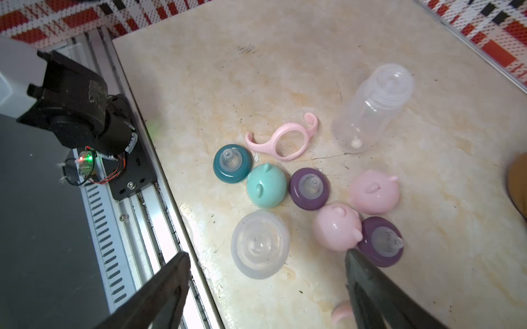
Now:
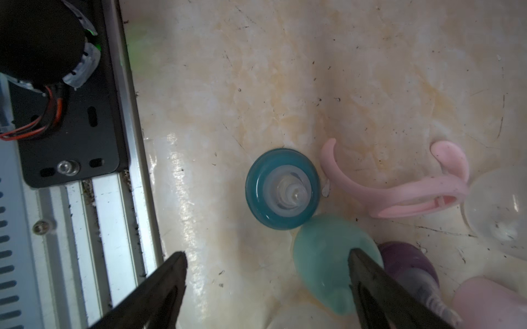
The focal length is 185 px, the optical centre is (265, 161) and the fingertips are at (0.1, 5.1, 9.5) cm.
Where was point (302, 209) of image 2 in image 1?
[239, 165]
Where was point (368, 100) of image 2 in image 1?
[265, 110]
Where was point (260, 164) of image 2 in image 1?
[216, 155]
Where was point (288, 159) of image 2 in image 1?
[228, 147]
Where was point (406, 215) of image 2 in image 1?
[299, 154]
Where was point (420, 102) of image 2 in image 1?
[292, 102]
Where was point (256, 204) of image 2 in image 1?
[220, 174]
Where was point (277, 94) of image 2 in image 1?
[220, 124]
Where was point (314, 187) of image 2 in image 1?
[244, 155]
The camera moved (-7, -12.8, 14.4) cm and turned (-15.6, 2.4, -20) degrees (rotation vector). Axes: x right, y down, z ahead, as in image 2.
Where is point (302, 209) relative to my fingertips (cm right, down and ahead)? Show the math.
Same point in image 1: (239, 165)
Lens distortion: small
Corrected for the turn = (239, 165) rotated by (15.6, -2.4, 20) degrees = (239, 103)
Parallax in y = 103 - 209 = -106 px
Pixels from centre = 103 - 161 = -58 px
Depth = (focal length × move down - pixels from centre × move ahead) / parallax = (185 × (-12.8) - (-58) × 14.4) / (-106) = (-2368 - (-835.2)) / (-106) = -1532.8 / (-106) = 14.5 cm
Right of the camera ≈ 2.9 cm
Down from the camera ≈ 3.5 cm
Offset = (right, down, depth) - fingertips = (2.9, 3.5, 14.5) - (0.1, 5.1, 9.5) = (2.8, -1.6, 5.0) cm
Between the fingers? no
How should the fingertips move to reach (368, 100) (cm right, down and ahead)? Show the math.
Same point in image 1: (265, 110)
Lens distortion: small
Corrected for the turn = (265, 110) rotated by (15.6, -2.4, 20) degrees = (286, 53)
Parallax in x = 286 - 368 = -82 px
Pixels from centre = 286 - 265 = 21 px
Depth = (focal length × move right - pixels from centre × move ahead) / parallax = (185 × (-7) - 21 × 14.4) / (-82) = (-1295 - 302.4) / (-82) = -1597.4 / (-82) = 19.5 cm
Right of the camera ≈ 10.9 cm
Down from the camera ≈ -6.1 cm
Offset = (right, down, depth) - fingertips = (10.9, -6.1, 19.5) - (0.1, 5.1, 9.5) = (10.8, -11.2, 10.0) cm
Between the fingers? no
